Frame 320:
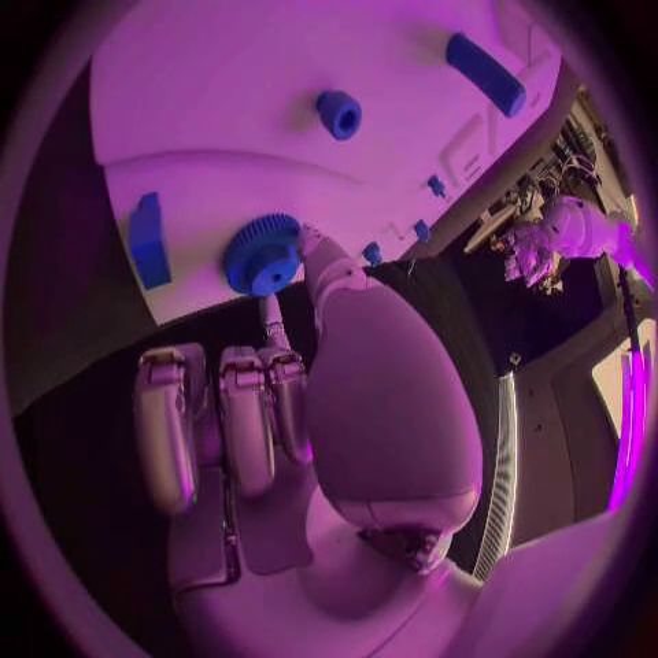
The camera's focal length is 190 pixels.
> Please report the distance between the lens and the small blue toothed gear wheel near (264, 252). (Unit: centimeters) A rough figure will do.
11 cm
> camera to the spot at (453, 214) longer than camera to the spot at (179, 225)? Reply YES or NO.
YES
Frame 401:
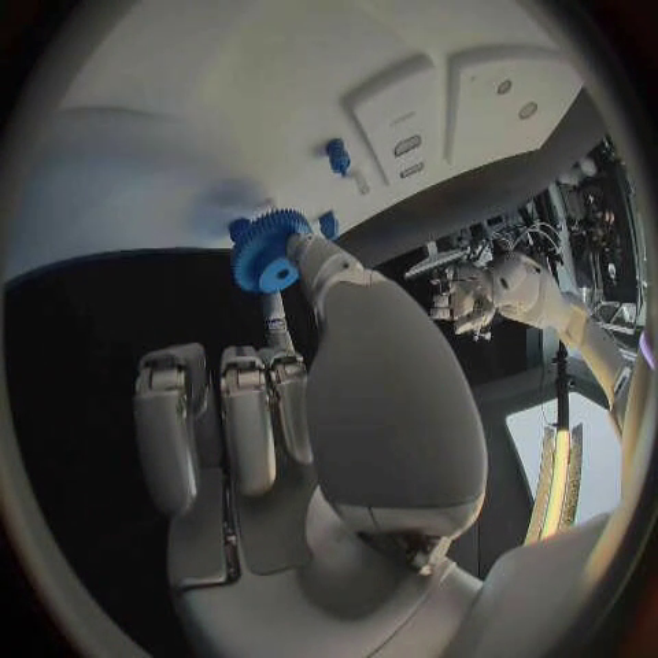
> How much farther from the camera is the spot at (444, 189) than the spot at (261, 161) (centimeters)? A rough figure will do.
10 cm
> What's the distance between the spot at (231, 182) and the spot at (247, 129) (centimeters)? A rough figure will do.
4 cm
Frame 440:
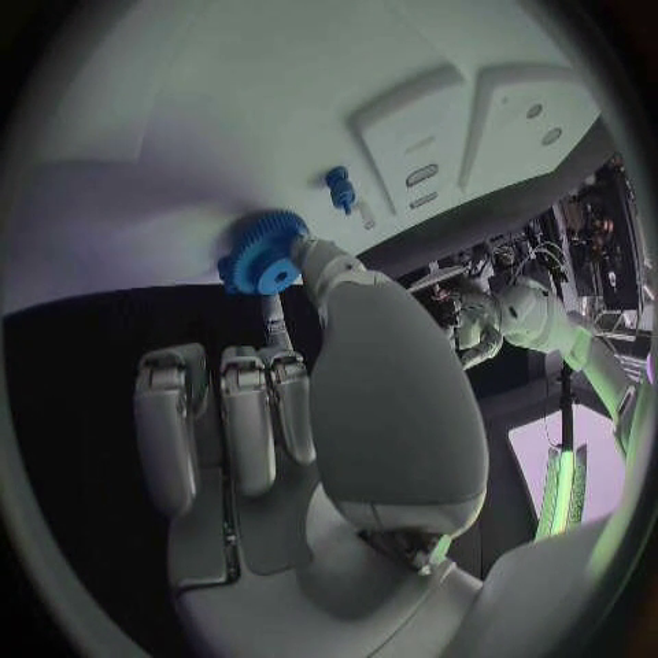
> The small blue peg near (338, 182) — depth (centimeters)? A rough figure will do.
9 cm
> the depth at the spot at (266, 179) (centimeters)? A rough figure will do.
8 cm
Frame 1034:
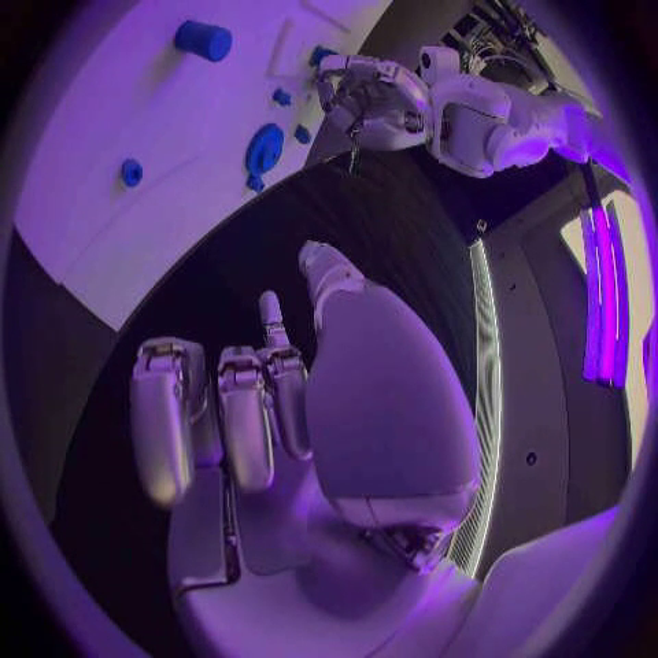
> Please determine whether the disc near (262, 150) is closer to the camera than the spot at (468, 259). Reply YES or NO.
YES
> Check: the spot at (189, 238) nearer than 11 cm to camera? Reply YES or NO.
NO
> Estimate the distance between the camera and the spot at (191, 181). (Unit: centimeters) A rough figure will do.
13 cm
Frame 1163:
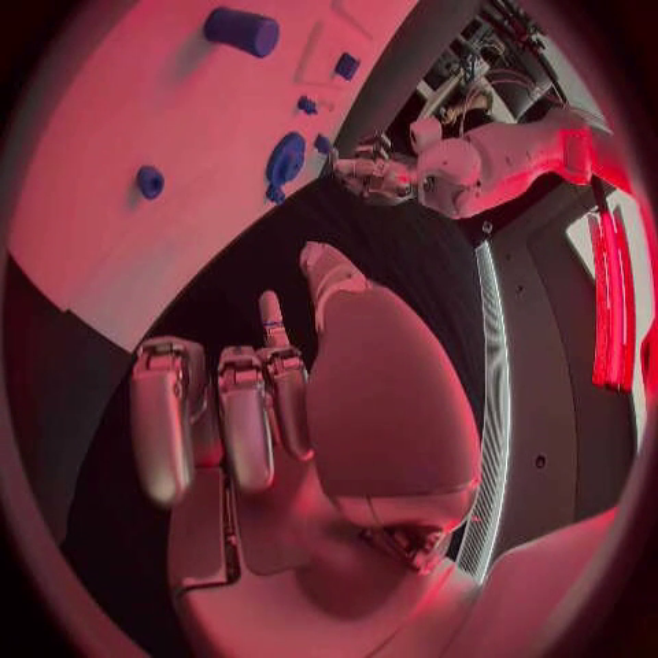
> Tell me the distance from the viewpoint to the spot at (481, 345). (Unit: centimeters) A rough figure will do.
123 cm
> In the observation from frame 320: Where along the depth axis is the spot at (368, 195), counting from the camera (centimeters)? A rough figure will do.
13 cm
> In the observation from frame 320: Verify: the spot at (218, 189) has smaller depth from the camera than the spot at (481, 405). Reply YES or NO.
YES
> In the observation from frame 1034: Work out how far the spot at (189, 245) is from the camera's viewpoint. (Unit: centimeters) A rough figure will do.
19 cm
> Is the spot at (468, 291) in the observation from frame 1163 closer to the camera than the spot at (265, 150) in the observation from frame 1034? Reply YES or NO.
NO
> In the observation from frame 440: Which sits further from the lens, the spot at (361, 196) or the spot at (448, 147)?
the spot at (361, 196)
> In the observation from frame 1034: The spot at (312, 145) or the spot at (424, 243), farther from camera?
the spot at (424, 243)
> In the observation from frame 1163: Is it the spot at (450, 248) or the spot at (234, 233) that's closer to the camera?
the spot at (234, 233)
